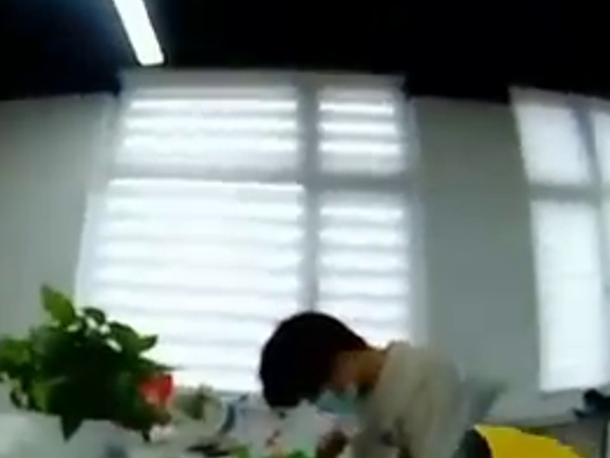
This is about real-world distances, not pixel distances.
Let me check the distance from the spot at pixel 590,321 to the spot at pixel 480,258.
77.3cm
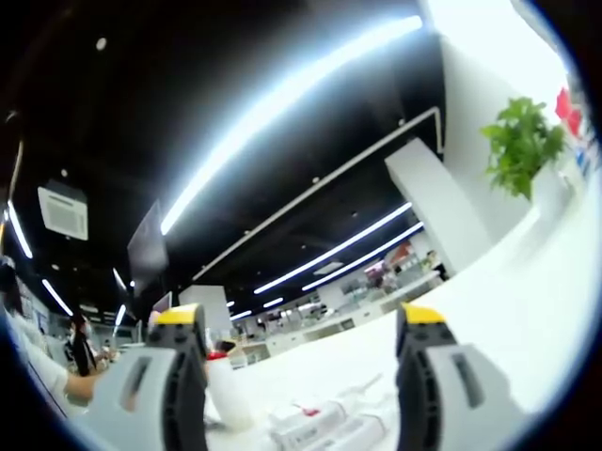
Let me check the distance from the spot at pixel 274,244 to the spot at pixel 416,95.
389.7cm
